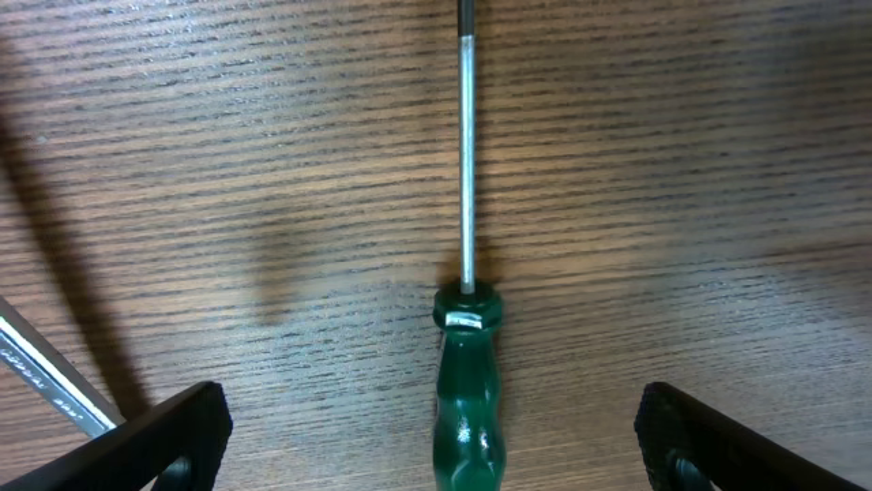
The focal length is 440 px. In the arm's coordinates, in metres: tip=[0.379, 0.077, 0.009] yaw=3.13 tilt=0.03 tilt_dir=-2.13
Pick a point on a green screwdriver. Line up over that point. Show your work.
Green screwdriver: at (468, 311)
Where the gripper would land: (432, 371)
Offset right in the picture ≈ 0.007 m
Offset up in the picture ≈ 0.018 m
Picture right, in the arm's axes = (cos(yaw), sin(yaw)) = (cos(3.13), sin(3.13)) = (-1.000, 0.012)
Picture up, in the arm's axes = (-sin(yaw), cos(yaw)) = (-0.012, -1.000)
Move = offset right × picture right + offset up × picture up = 0.007 × (-1.000, 0.012) + 0.018 × (-0.012, -1.000) = (-0.007, -0.018) m
Target = tip + move = (0.379, 0.077) + (-0.007, -0.018) = (0.372, 0.059) m
Distance to move = √((-0.007)² + (-0.018)²) = 0.019 m
Lined up already (within 0.02 m)? 0.019 < 0.02, so yes
